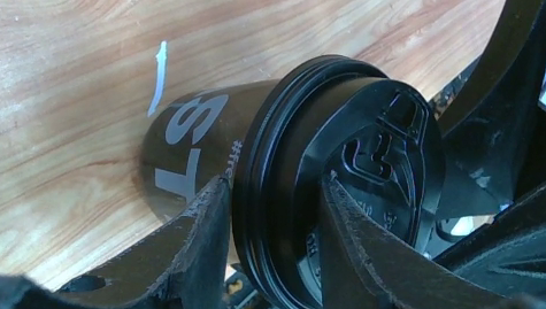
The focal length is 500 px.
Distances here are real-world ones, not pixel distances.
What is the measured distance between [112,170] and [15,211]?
4.0cm

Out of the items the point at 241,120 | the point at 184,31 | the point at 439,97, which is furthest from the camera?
the point at 439,97

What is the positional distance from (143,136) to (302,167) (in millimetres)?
103

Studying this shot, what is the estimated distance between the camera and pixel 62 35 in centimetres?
18.7

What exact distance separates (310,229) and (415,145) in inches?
2.05

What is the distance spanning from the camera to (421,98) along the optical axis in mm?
166

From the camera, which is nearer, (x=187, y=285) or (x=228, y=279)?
(x=187, y=285)

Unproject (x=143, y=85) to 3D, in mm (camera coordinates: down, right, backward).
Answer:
(-30, -56, -214)

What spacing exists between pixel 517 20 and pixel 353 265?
0.146 m

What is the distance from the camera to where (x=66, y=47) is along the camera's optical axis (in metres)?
0.189

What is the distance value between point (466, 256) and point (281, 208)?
66 millimetres

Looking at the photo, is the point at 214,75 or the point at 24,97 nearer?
the point at 24,97

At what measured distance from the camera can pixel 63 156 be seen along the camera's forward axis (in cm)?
19.3

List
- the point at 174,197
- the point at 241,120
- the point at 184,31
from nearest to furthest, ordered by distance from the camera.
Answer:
the point at 241,120 → the point at 174,197 → the point at 184,31

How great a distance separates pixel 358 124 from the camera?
0.151m

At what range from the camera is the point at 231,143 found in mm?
165

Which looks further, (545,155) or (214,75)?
(214,75)

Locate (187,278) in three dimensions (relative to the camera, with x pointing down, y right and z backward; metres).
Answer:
(0.019, -0.013, -0.079)

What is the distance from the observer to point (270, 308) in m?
0.290

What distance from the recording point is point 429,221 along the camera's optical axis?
0.592ft

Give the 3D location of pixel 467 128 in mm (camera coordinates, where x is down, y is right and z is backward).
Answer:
(-10, 76, -193)

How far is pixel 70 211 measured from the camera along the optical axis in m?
0.197

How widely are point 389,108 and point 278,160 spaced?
4.3 cm
